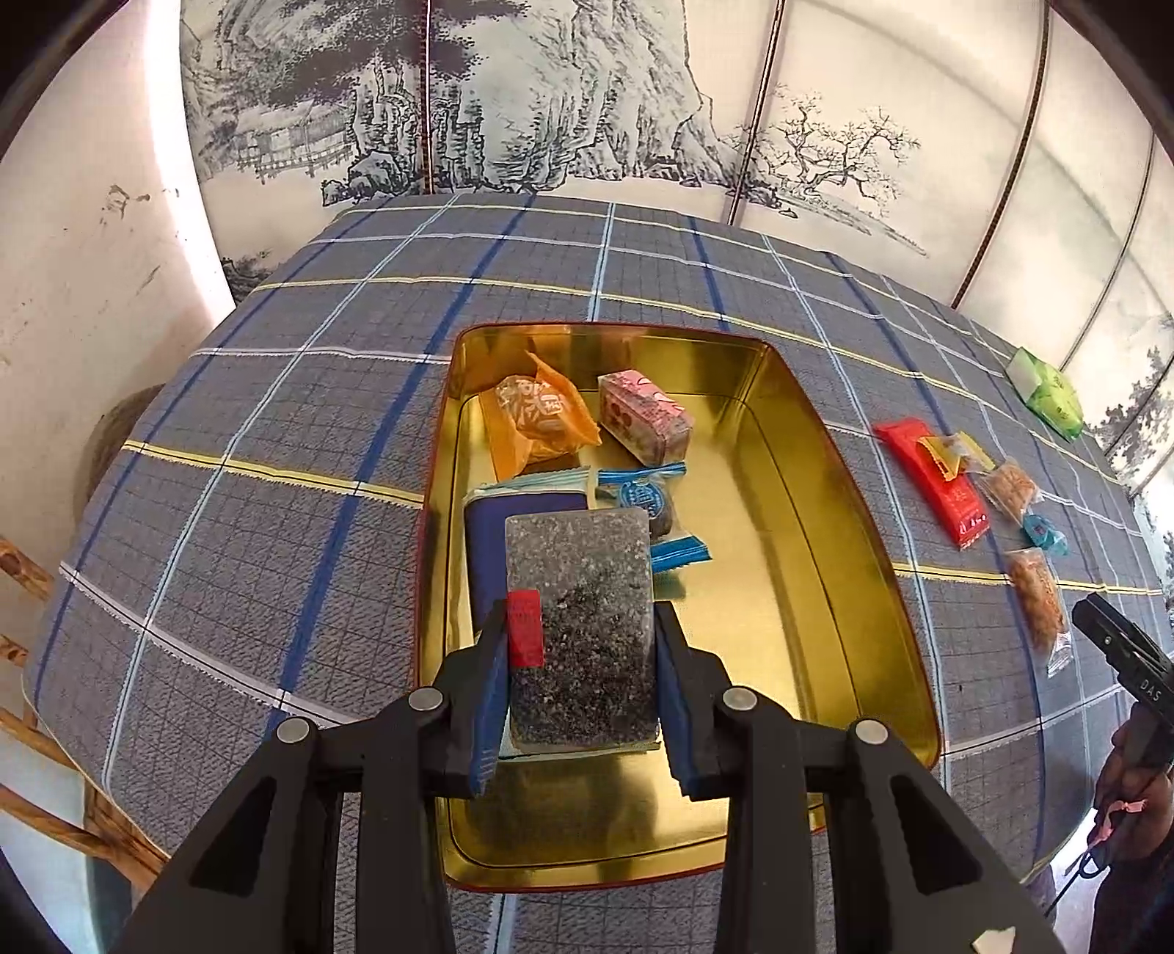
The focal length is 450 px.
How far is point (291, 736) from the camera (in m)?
0.06
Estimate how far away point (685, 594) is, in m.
0.20
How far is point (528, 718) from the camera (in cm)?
10.0
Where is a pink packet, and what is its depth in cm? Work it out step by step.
Position in the image: (637, 412)
Edge pixels: (599, 376), (684, 456)
Span in the image = √((684 − 599)² + (456 − 376)²) = 117 px
Real span ≈ 5.8 cm
Distance = focal length × real span / span in the image = 450 × 5.8 / 117 = 22.3 cm
